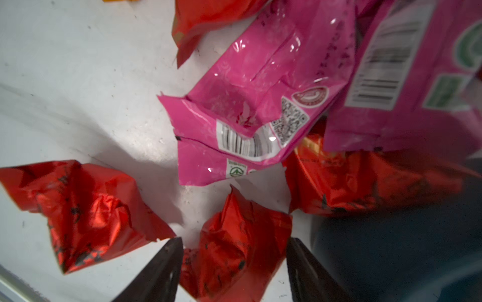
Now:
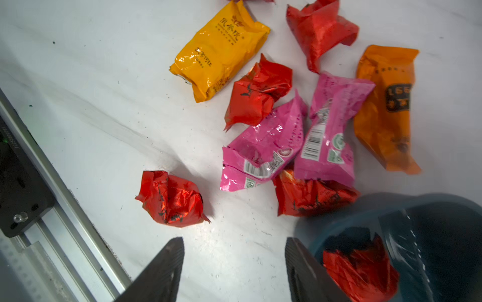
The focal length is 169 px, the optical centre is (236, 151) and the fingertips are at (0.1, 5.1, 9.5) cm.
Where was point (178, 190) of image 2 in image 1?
[95, 196]
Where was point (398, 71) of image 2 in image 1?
out of view
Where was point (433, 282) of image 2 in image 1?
out of view
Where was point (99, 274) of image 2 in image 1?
out of view
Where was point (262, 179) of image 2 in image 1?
[261, 162]
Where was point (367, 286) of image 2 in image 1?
out of view
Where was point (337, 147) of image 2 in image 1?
[466, 63]
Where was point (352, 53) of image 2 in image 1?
out of view
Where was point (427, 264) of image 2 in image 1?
out of view
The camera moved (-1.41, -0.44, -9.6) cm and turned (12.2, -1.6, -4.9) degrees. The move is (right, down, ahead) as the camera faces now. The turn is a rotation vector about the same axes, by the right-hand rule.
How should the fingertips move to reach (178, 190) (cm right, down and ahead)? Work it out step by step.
Same point in image 1: (95, 196)
Lens distortion: small
Without the rotation = (95, 196) rotated by (-12.2, 1.6, 4.9) degrees = (88, 223)
Disparity in x = 88 − 178 = -90 px
Pixels from centre = 88 − 236 = -148 px
Depth = (focal length × move right − pixels from centre × move ahead) / disparity = (169 × (-1.41) − (-148) × (-9.6)) / (-90) = (-238.29 − 1420.8) / (-90) = -1659.09 / (-90) = 18.4 cm
Right of the camera ≈ -6.3 cm
Down from the camera ≈ 4.0 cm
Offset = (right, down, depth) − fingertips = (-6.3, 4.0, 18.4) − (0.1, 5.1, 9.5) = (-6.4, -1.1, 8.9) cm
If I closed now, would that point be between the fingertips? no
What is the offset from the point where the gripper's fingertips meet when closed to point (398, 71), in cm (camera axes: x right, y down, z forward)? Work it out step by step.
Same point in image 1: out of view, so can't triangulate
Depth by eye ≈ 17.3 cm
Right of the camera ≈ 16.7 cm
Down from the camera ≈ -7.6 cm
Offset = (right, down, depth) − fingertips = (16.7, -7.6, 17.3) − (0.1, 5.1, 9.5) = (16.6, -12.7, 7.8) cm
If I closed now, would that point be between the fingertips? no
